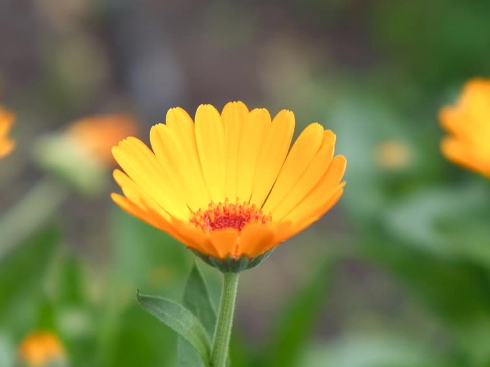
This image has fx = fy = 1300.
At full length, the red-orange disc florets at pixel <228, 215> measures close to 2 centimeters.
A string stretched from the green sepal at pixel <232, 262> to the calendula flower at pixel <230, 181> would measure 3 centimeters.
The calendula flower at pixel <230, 181> is approximately 5 centimeters in width.
